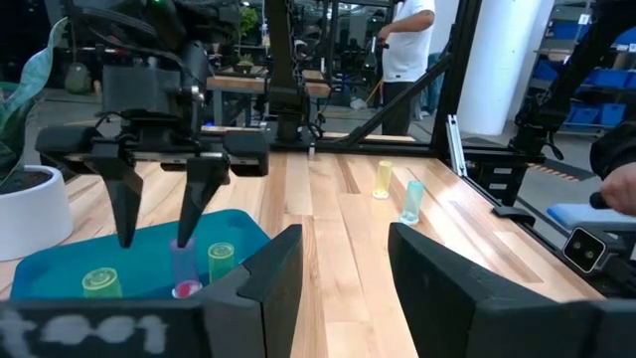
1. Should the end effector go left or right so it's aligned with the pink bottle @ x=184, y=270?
left
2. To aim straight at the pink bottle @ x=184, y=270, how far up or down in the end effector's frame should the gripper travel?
11.3 cm down
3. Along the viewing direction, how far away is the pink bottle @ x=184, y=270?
28.1 cm
